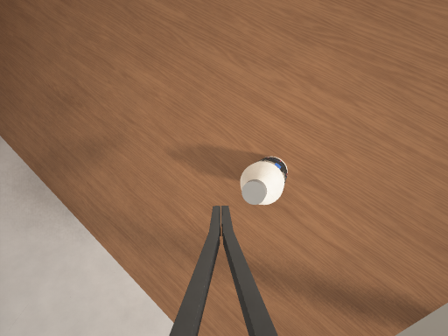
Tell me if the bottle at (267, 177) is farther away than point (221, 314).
no
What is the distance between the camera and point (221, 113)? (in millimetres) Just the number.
402
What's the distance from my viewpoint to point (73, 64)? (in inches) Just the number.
22.0
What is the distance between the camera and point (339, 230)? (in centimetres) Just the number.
34.6
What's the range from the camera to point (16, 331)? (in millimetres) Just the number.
392
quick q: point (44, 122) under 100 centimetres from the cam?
yes
